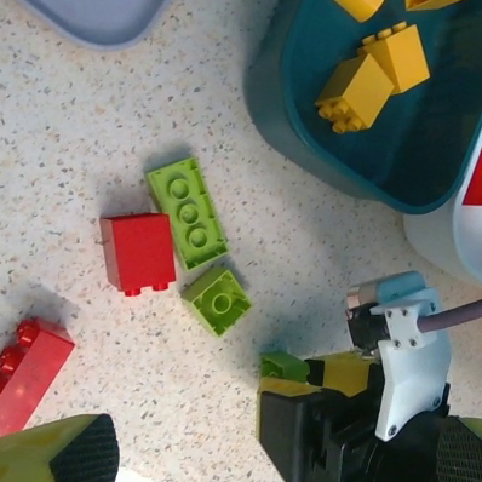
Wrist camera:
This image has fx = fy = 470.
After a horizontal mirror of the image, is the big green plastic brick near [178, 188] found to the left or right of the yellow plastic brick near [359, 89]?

right

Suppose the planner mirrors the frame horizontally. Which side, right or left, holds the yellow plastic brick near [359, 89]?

left

